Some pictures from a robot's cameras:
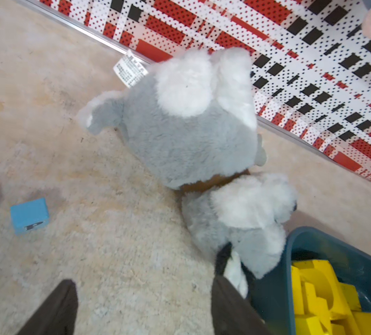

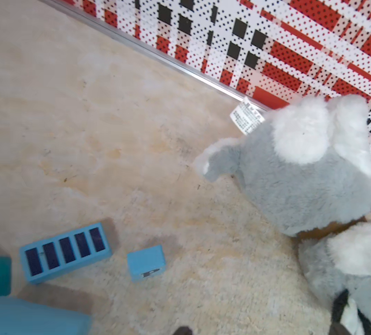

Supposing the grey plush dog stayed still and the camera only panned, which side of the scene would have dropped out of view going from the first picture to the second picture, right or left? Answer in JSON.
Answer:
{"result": "right"}
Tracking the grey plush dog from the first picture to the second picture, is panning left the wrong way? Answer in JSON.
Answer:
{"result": "yes"}
